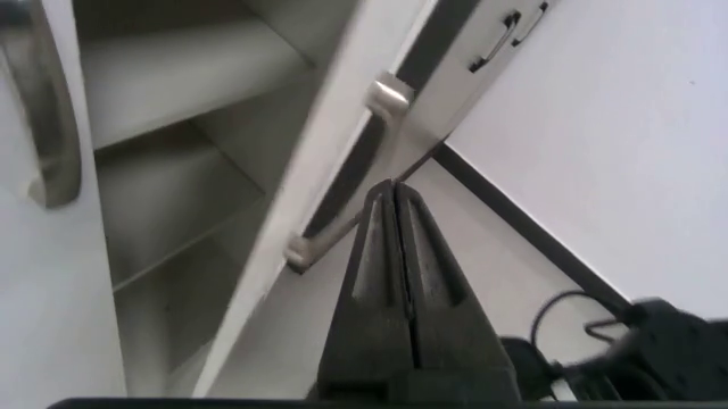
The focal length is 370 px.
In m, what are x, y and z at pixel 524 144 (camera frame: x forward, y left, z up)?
(1.201, -0.537, 0.216)

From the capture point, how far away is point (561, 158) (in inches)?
45.95

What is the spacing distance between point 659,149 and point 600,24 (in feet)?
1.275

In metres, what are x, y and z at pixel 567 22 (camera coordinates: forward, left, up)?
(0.978, -0.555, 0.508)

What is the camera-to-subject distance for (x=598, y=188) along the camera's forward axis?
1.159m

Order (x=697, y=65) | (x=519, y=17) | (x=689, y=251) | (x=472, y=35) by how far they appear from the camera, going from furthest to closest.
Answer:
(x=689, y=251) → (x=697, y=65) → (x=519, y=17) → (x=472, y=35)

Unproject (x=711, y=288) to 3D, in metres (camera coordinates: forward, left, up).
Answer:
(1.131, -1.092, -0.238)

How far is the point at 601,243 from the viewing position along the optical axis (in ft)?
4.092

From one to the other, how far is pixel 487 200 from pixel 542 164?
0.764 ft

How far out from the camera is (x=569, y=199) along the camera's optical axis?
48.07 inches

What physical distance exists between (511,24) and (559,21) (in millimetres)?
460

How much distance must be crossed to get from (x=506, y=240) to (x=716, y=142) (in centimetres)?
62.6

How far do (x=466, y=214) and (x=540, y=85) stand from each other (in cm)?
47.3

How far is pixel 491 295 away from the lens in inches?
43.35

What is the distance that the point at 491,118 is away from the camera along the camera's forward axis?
121.0 centimetres

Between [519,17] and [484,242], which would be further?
[484,242]

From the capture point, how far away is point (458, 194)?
1351 millimetres

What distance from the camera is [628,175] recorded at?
43.21 inches

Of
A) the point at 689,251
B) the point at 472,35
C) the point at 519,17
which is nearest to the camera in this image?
the point at 472,35

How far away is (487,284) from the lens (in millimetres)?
1140

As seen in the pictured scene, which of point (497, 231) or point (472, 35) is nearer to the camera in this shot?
point (472, 35)

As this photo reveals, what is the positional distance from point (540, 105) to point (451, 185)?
15.65 inches

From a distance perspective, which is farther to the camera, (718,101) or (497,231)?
(497,231)
